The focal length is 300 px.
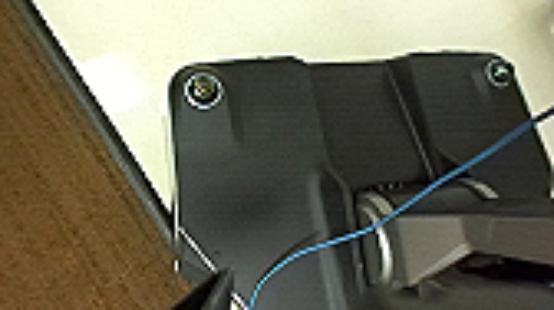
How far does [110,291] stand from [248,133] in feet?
1.56

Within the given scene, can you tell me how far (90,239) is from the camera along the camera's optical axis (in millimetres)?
631

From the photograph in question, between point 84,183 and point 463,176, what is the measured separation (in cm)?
73.8

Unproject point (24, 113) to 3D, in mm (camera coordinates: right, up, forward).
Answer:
(-539, 88, 640)

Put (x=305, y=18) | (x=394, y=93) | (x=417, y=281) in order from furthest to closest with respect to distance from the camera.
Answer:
(x=305, y=18) → (x=394, y=93) → (x=417, y=281)

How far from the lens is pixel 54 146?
2.107ft

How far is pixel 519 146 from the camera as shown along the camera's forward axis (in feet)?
1.78

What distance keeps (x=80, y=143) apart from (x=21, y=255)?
25.0 centimetres

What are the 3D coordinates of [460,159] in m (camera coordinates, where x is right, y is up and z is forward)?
(0.307, -0.008, 0.501)

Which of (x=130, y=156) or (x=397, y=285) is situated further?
(x=130, y=156)

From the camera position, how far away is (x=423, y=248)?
12.00 inches

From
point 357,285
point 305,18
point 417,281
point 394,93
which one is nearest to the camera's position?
point 417,281

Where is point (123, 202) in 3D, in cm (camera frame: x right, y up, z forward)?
(-33.4, -10.5, 65.3)

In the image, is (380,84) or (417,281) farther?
(380,84)

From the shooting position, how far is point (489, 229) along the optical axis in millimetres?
249

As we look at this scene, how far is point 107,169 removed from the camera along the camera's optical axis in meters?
0.66

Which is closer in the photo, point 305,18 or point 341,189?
point 341,189

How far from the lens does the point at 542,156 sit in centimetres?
55.0

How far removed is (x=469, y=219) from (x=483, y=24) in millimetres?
989

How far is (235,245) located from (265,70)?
270mm

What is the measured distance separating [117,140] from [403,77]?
0.62 m

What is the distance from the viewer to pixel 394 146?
518mm

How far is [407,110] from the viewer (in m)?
0.54
